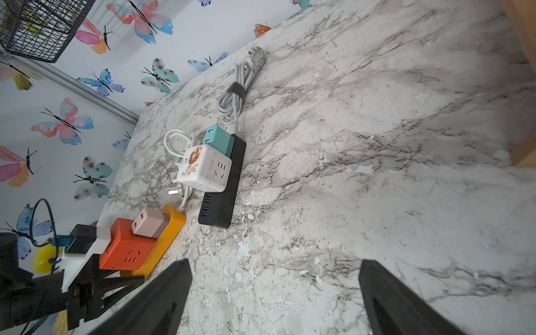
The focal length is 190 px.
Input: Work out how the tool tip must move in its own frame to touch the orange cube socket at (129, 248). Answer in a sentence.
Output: Go 248 mm to the left, 179 mm down and 169 mm forward.
